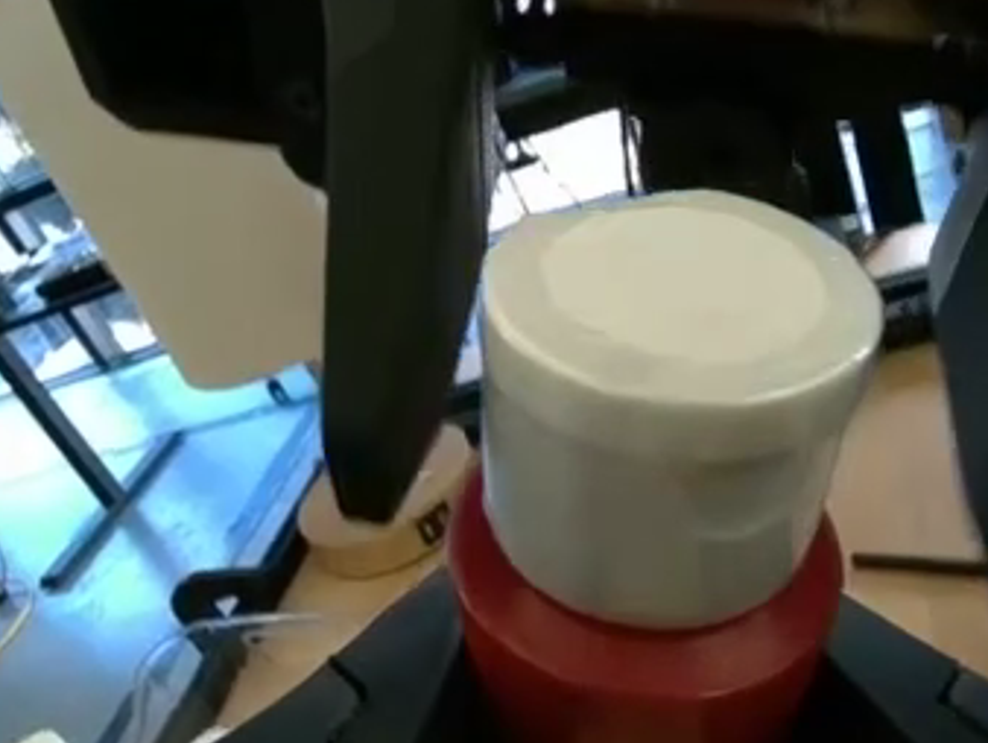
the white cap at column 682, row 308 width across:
0.9 inches
